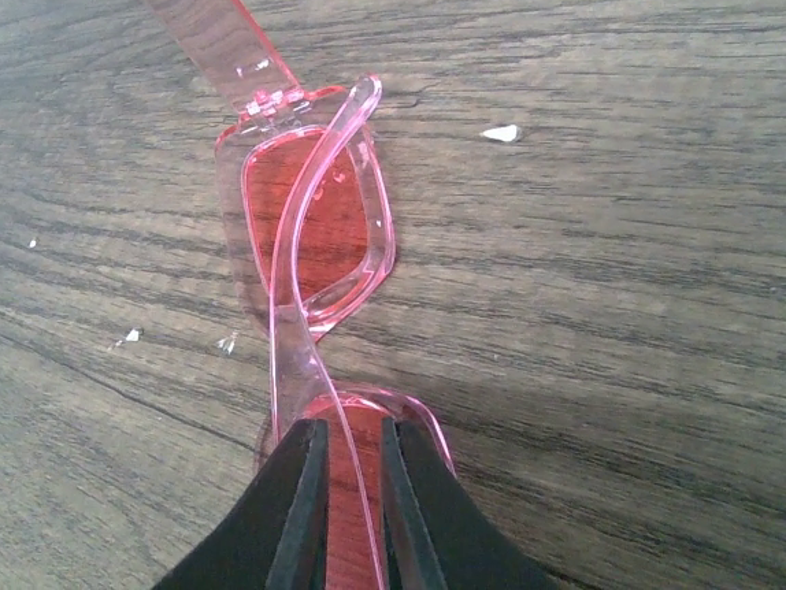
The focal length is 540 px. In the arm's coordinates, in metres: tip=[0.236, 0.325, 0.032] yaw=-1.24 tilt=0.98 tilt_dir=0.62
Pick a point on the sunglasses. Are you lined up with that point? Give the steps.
Sunglasses: pixel (318, 227)
Where the gripper would land if lowered vertically: (391, 467)
Offset right in the picture ≈ -0.018 m
Offset up in the picture ≈ 0.061 m
Picture right, in the arm's axes = (cos(yaw), sin(yaw)) = (cos(-1.24), sin(-1.24)) = (0.325, -0.946)
Picture up, in the arm's axes = (-sin(yaw), cos(yaw)) = (0.946, 0.325)
Move = offset right × picture right + offset up × picture up = -0.018 × (0.325, -0.946) + 0.061 × (0.946, 0.325) = (0.052, 0.037) m
Target = tip + move = (0.236, 0.325) + (0.052, 0.037) = (0.288, 0.362) m
Distance to move = √(0.052² + 0.037²) = 0.064 m
Lined up (within 0.02 m)? 0.064 ≥ 0.02, so no
